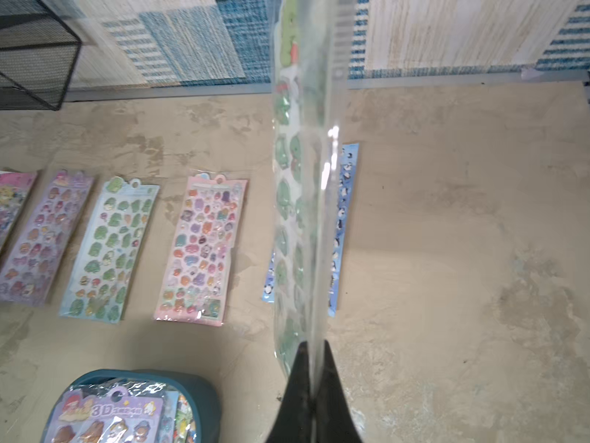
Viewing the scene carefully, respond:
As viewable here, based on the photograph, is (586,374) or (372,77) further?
(372,77)

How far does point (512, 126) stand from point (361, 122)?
0.695ft

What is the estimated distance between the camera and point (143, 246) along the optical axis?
1.260ft

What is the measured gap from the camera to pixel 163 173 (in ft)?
1.37

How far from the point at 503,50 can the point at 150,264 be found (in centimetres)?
59.1

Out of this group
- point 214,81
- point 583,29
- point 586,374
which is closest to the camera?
point 586,374

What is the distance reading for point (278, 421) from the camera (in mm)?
63

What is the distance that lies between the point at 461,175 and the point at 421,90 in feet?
0.48

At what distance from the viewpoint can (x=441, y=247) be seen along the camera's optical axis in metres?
0.30

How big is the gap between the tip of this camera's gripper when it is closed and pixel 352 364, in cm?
22.5

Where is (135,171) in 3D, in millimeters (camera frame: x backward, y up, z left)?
(-430, 77, 263)

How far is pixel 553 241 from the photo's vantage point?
280 millimetres

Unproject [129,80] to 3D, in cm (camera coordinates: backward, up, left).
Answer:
(-50.2, 25.5, 31.8)

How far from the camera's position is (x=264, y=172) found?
1.255ft

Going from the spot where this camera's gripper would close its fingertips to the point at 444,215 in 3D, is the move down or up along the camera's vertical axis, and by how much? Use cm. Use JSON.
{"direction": "up", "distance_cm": 5.8}

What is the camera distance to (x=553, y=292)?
0.870 ft

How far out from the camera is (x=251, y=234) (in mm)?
356

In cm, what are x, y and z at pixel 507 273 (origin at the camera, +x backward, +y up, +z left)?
(-27.9, -5.7, -25.3)

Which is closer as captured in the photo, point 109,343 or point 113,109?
point 109,343

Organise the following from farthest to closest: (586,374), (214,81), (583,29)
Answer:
(214,81) > (583,29) > (586,374)

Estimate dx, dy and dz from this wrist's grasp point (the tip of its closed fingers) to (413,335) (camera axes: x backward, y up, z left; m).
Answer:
(-0.186, -0.074, -0.132)

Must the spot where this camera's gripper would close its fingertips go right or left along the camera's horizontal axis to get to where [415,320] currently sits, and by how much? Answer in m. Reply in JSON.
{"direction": "right", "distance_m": 0.136}

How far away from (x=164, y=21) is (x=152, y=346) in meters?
0.44

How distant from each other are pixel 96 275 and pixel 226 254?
0.20 m

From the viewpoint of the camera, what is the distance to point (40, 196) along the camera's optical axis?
45.0 cm

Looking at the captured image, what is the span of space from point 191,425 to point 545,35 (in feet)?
2.09

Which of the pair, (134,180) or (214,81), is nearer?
(134,180)
